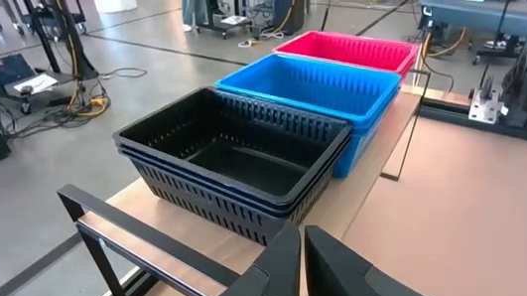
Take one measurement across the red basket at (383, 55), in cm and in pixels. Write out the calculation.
Physical span ≈ 15.9 cm
Opposite edges: (295, 38), (413, 62)
Apparent span = √((413 - 295)² + (62 - 38)²) = 120 px
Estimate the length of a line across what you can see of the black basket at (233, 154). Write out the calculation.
Physical span ≈ 11.6 cm
Opposite edges: (196, 214), (249, 98)
Apparent span = √((249 - 196)² + (214 - 98)²) = 128 px
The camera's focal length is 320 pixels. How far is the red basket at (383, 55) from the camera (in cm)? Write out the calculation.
Distance = focal length · physical span / apparent span = 320 · 15.9 / 120 = 42.4 cm
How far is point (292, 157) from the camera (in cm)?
30.9
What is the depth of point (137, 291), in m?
0.376
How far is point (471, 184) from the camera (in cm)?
52.5
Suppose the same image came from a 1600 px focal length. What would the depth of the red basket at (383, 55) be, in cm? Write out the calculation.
Distance = focal length · physical span / apparent span = 1600 · 15.9 / 120 = 212.0 cm
